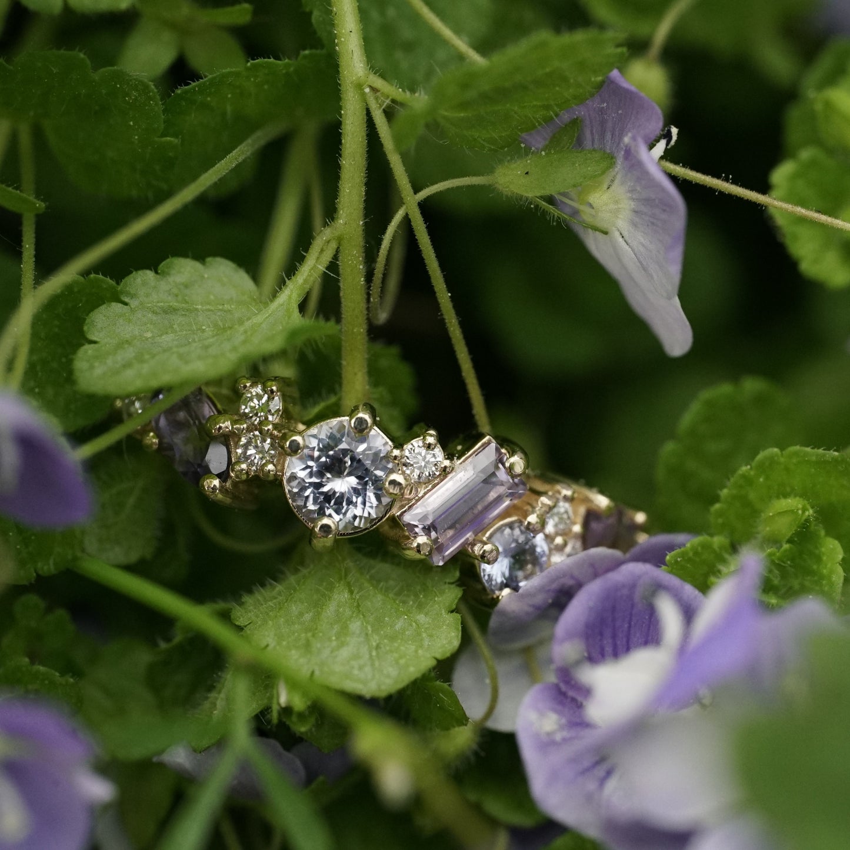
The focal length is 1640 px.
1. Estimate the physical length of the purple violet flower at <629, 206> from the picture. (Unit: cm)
1
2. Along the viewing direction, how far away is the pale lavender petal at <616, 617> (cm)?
6
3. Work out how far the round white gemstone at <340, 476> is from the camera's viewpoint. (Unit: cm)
6
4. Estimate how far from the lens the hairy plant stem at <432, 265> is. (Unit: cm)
6
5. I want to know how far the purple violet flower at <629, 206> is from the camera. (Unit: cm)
6
